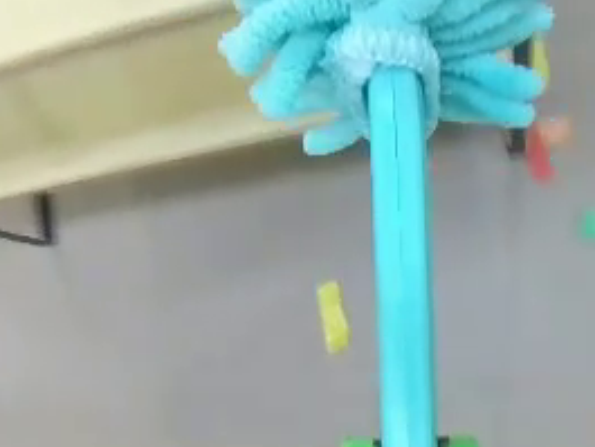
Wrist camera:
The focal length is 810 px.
[INFO] the spot at column 501, row 443 distance from viewpoint: 578 millimeters
[INFO] the spot at column 115, row 162 z-depth: 497 millimeters
[INFO] the spot at column 230, row 344 ↔ the spot at column 95, row 331 distance: 120 millimeters
[INFO] measured distance the spot at column 349, row 380 to the spot at column 115, row 162: 247 millimeters
